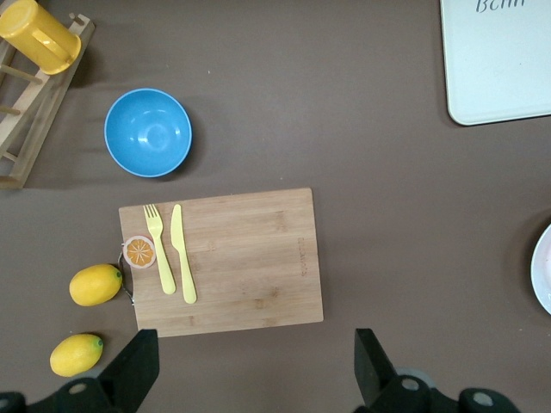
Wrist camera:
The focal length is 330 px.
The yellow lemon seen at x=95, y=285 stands 6.2 cm high.
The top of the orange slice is 1.7 cm above the table.
